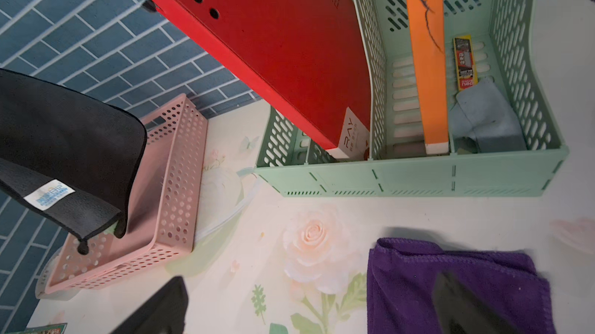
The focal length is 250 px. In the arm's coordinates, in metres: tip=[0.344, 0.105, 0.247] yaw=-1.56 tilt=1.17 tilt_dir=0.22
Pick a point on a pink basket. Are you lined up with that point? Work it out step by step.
Pink basket: pixel (158, 238)
Spot straight below the gripper: (398, 323)
Error right in the image ≈ -0.319 m
Error up in the image ≈ 0.097 m
Image right, in the arm's axes = (cos(yaw), sin(yaw)) = (cos(-1.56), sin(-1.56)) = (0.011, -1.000)
Image up, in the arm's axes = (-sin(yaw), cos(yaw)) = (1.000, 0.011)
Move = error right * image right + error up * image up = -0.319 * (0.011, -1.000) + 0.097 * (1.000, 0.011) = (0.093, 0.320) m
New position = tip + move = (0.344, 0.105) + (0.093, 0.320) = (0.437, 0.425) m
Length of the move = sqrt(0.093^2 + 0.320^2) = 0.333 m
Lined up (within 0.02 m)? 0.333 >= 0.02, so no
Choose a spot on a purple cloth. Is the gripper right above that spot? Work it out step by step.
Purple cloth: pixel (498, 275)
Spot straight below the gripper: (398, 323)
Error right in the image ≈ 0.103 m
Error up in the image ≈ 0.035 m
Image right, in the arm's axes = (cos(yaw), sin(yaw)) = (cos(-1.56), sin(-1.56)) = (0.011, -1.000)
Image up, in the arm's axes = (-sin(yaw), cos(yaw)) = (1.000, 0.011)
Move = error right * image right + error up * image up = 0.103 * (0.011, -1.000) + 0.035 * (1.000, 0.011) = (0.036, -0.103) m
New position = tip + move = (0.344, 0.105) + (0.036, -0.103) = (0.380, 0.002) m
Length of the move = sqrt(0.036^2 + (-0.103)^2) = 0.109 m
Lined up (within 0.02 m)? 0.109 >= 0.02, so no
